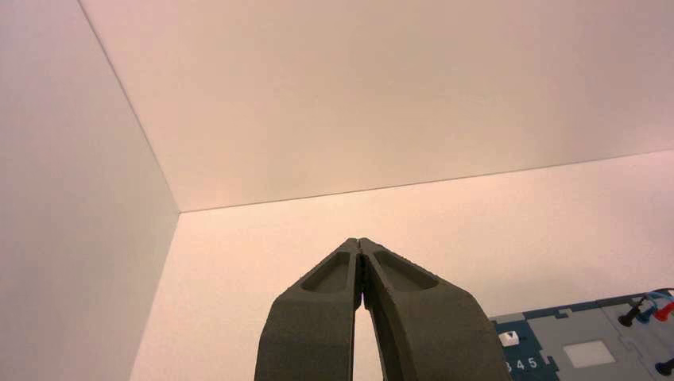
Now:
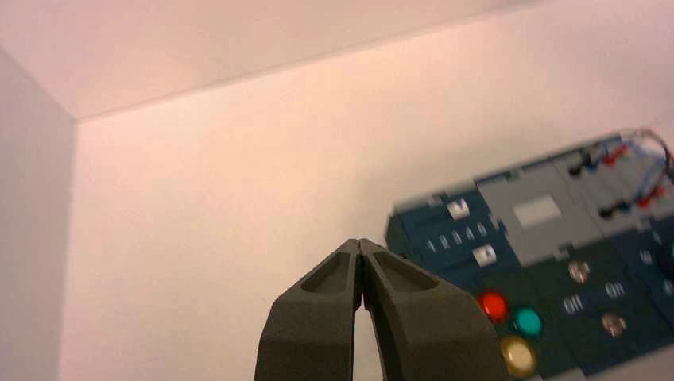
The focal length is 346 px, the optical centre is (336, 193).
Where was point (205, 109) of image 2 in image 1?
[284, 217]
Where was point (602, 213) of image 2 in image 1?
[659, 367]
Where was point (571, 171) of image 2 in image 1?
[621, 319]
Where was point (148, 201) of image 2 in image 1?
[224, 288]
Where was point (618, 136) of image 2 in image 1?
[667, 293]
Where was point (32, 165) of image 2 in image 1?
[146, 243]
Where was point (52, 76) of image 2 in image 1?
[178, 178]
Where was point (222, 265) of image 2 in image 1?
hidden
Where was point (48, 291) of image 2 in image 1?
[127, 355]
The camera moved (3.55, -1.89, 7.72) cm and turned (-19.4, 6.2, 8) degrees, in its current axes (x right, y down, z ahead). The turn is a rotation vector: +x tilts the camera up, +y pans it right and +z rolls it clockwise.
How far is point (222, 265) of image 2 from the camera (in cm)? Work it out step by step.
Same point in image 1: hidden, so can't triangulate
Estimated depth ≈ 45.5 cm
